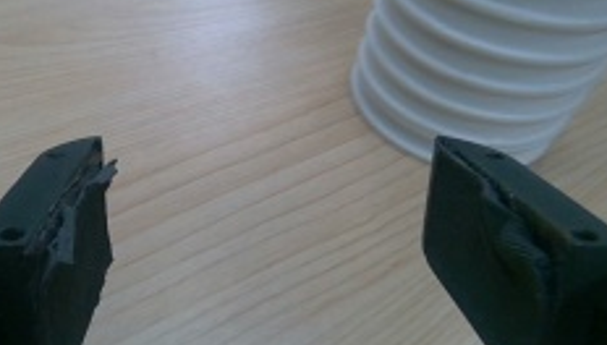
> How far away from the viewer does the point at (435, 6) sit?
Roughly 20.0 centimeters from the viewpoint.
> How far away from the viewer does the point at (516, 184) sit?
Roughly 9.0 centimeters from the viewpoint.
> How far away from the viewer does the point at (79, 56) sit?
Roughly 24.4 centimeters from the viewpoint.
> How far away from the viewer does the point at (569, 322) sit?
Roughly 7.8 centimeters from the viewpoint.
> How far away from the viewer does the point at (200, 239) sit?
Roughly 19.2 centimeters from the viewpoint.
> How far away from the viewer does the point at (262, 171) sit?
Roughly 21.8 centimeters from the viewpoint.
